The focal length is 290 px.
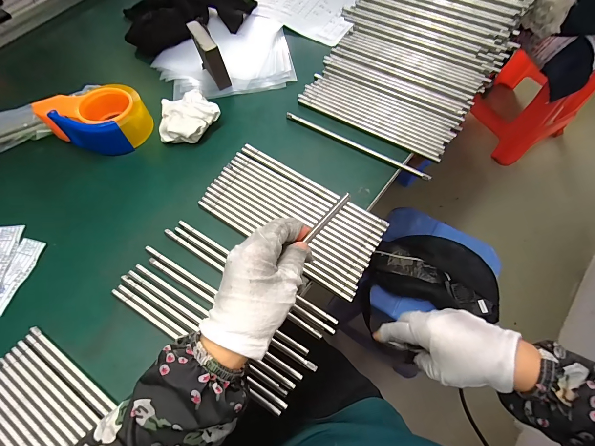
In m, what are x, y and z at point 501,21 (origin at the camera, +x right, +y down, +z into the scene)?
(0.315, -0.310, 0.451)

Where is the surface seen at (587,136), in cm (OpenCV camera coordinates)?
(122.1, -36.5, 123.5)

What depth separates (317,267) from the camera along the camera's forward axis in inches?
14.26

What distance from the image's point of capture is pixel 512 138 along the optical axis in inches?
44.91

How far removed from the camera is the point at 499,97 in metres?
1.402

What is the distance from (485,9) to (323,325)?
537 millimetres

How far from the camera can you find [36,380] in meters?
0.324

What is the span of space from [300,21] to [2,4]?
58.9 cm

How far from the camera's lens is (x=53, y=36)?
0.634 m

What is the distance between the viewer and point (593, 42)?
2.748 ft

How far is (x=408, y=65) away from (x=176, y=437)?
0.564 meters

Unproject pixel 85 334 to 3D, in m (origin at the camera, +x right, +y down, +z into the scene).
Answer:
(-0.250, 0.132, 0.346)

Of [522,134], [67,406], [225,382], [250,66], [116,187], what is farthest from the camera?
[522,134]

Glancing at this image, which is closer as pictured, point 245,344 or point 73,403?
point 245,344

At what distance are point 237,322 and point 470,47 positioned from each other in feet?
1.759

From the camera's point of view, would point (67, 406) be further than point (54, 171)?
No

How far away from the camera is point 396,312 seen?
627 mm

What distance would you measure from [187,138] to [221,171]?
2.87 inches

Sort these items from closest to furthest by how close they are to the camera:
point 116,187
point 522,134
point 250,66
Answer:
point 116,187 → point 250,66 → point 522,134

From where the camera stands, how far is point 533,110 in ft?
3.329

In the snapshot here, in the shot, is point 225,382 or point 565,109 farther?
point 565,109

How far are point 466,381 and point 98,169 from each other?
54.8 cm

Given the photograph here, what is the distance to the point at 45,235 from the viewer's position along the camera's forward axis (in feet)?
1.319
